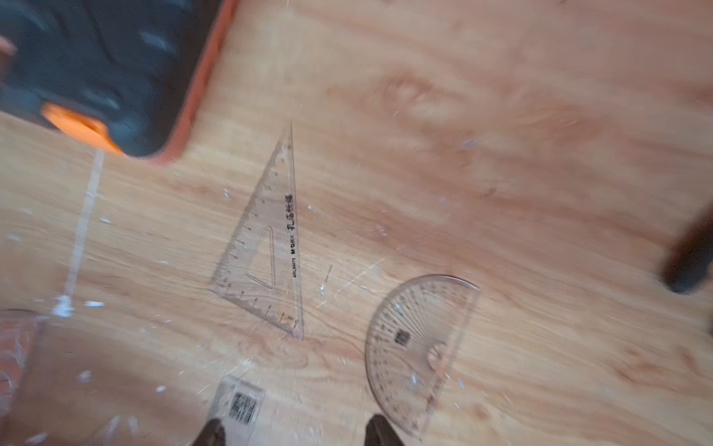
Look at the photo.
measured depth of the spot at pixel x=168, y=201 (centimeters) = 21
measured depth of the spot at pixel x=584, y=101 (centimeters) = 28
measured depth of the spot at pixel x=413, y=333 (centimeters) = 23
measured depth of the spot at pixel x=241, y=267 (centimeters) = 21
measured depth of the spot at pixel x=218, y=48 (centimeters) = 24
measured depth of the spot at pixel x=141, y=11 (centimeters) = 18
